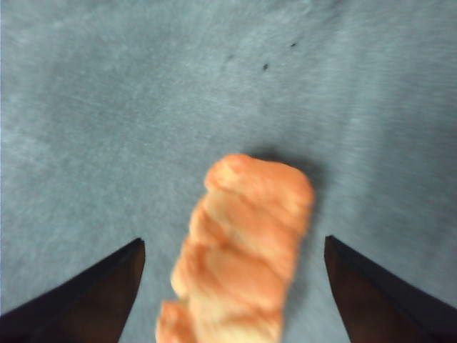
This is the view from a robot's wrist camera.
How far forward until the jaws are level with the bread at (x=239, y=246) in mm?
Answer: 23 millimeters more.
